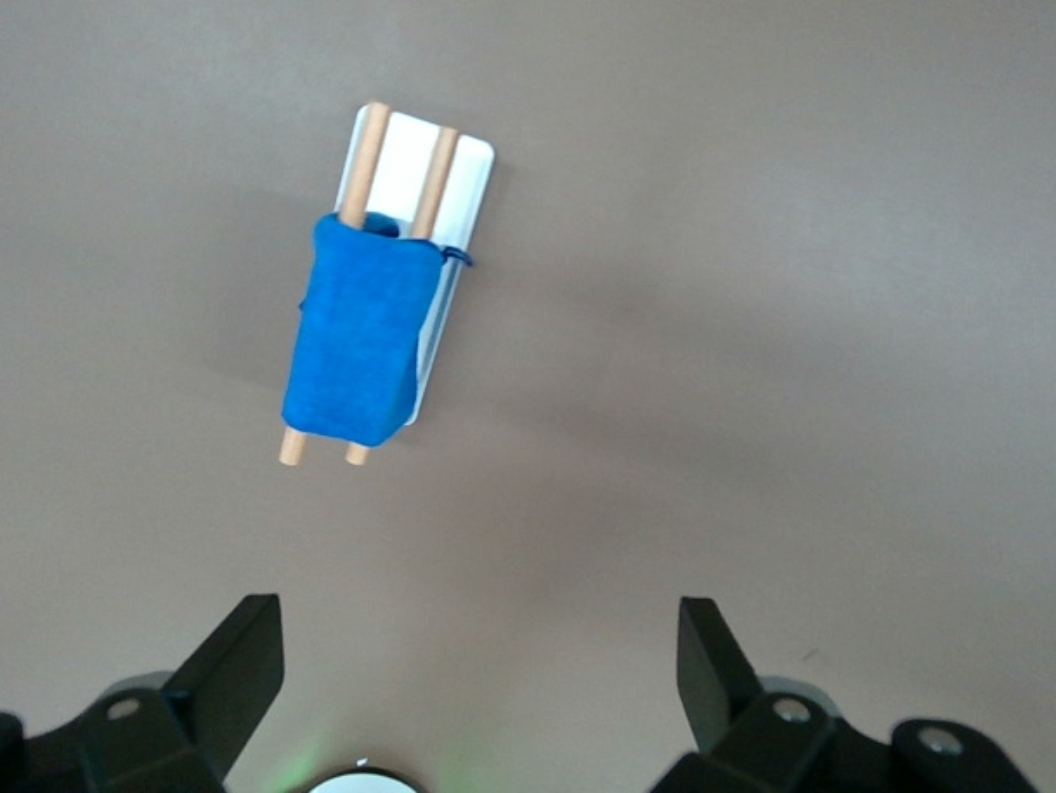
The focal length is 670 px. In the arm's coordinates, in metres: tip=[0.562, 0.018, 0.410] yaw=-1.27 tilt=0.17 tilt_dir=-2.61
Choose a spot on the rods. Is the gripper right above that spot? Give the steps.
Rods: pixel (434, 163)
Going straight down, the gripper lands at: (489, 336)
Gap right in the picture ≈ -0.029 m
Gap up in the picture ≈ 0.132 m
Picture right, in the arm's axes = (cos(yaw), sin(yaw)) = (cos(-1.27), sin(-1.27)) = (0.296, -0.955)
Picture up, in the arm's axes = (-sin(yaw), cos(yaw)) = (0.955, 0.296)
Move = gap right × picture right + gap up × picture up = -0.029 × (0.296, -0.955) + 0.132 × (0.955, 0.296) = (0.117, 0.067) m
New position = tip + move = (0.562, 0.018) + (0.117, 0.067) = (0.679, 0.085) m
Distance to move = √(0.117² + 0.067²) = 0.135 m
Lined up (within 0.02 m)? 0.135 ≥ 0.02, so no
